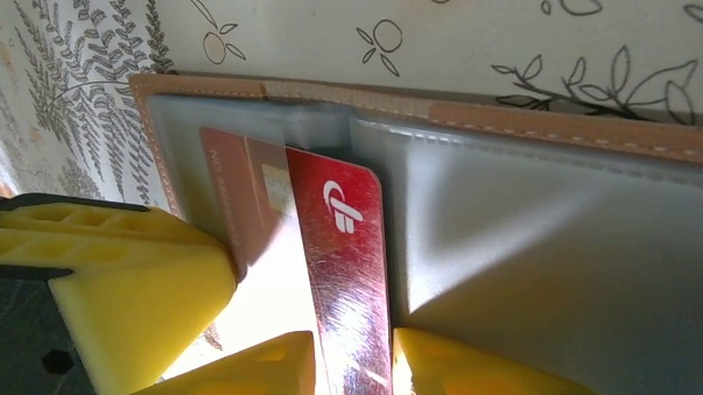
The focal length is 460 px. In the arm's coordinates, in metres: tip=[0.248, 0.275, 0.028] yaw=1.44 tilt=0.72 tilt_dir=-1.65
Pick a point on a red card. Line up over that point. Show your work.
Red card: pixel (339, 248)
Going straight down, the gripper lands at: (372, 333)
Gap right in the picture ≈ -0.008 m
Gap up in the picture ≈ 0.019 m
Picture right, in the arm's axes = (cos(yaw), sin(yaw)) = (cos(1.44), sin(1.44)) = (0.130, 0.991)
Picture up, in the arm's axes = (-sin(yaw), cos(yaw)) = (-0.991, 0.130)
Move = gap right · picture right + gap up · picture up = -0.008 · (0.130, 0.991) + 0.019 · (-0.991, 0.130) = (-0.020, -0.005) m
Goal = tip + move = (0.248, 0.275) + (-0.020, -0.005) = (0.228, 0.270) m
Length of the move = √((-0.020)² + (-0.005)²) = 0.021 m
Lined up to begin with (within 0.02 m)? 0.021 ≥ 0.02, so no
